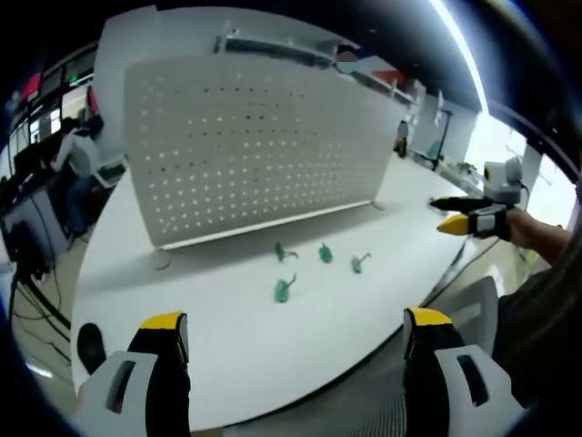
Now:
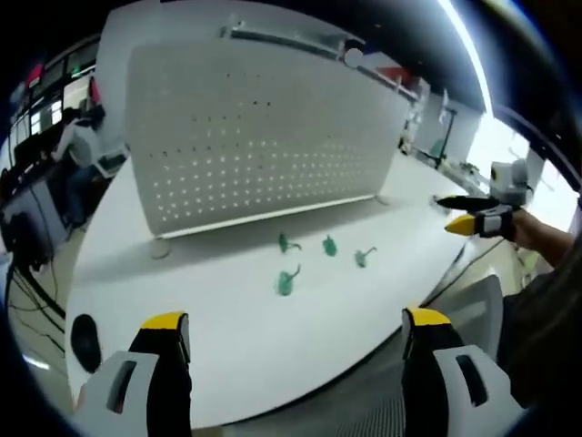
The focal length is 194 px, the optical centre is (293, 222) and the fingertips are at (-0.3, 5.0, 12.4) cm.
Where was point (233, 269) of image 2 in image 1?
[231, 279]
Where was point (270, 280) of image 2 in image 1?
[267, 289]
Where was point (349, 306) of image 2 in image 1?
[345, 311]
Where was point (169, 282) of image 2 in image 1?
[170, 292]
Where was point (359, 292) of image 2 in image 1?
[355, 298]
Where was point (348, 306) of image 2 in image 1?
[344, 311]
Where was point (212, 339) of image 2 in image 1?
[212, 345]
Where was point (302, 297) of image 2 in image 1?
[299, 304]
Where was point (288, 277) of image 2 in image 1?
[285, 285]
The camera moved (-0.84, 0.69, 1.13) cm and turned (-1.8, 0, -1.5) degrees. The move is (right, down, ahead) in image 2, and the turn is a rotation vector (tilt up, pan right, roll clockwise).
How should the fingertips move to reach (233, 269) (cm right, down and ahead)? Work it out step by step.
Match in image 1: (231, 279)
Lens distortion: small
With the camera's turn undone = (231, 279) rotated by (1.8, 0, 1.5) degrees = (230, 271)
Shift in x = 230 - 233 = -3 px, too small to triangulate
Depth ~ 32.5 cm
Right of the camera ~ -10.8 cm
Down from the camera ~ 8.4 cm
Offset = (right, down, depth) - fingertips = (-10.8, 8.4, 32.5) - (-0.3, 5.0, 12.4) = (-10.5, 3.4, 20.1) cm
Between the fingers? no
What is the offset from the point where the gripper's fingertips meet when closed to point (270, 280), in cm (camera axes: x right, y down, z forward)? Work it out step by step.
Match in image 1: (267, 289)
Lens distortion: small
With the camera's turn undone = (267, 289) rotated by (1.8, 0, 1.5) degrees = (266, 282)
Shift in x = 266 - 270 = -4 px, too small to triangulate
Depth ~ 32.1 cm
Right of the camera ~ -4.0 cm
Down from the camera ~ 10.0 cm
Offset = (right, down, depth) - fingertips = (-4.0, 10.0, 32.1) - (-0.3, 5.0, 12.4) = (-3.7, 5.0, 19.7) cm
Between the fingers? no
